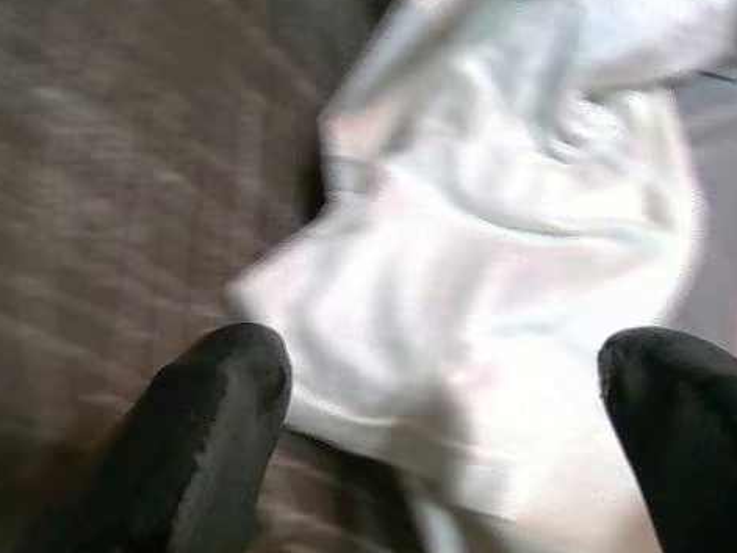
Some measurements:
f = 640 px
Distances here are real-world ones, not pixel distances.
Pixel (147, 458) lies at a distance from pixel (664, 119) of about 21.2 centimetres.
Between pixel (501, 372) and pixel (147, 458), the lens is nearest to pixel (147, 458).
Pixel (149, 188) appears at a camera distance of 20.5 centimetres.
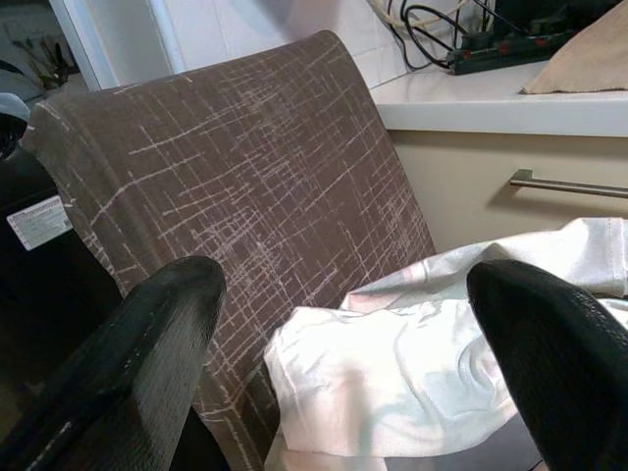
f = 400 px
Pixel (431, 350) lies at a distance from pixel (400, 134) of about 30.5 centimetres.
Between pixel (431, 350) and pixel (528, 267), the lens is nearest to pixel (528, 267).
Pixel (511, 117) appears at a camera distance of 42.5 centimetres.
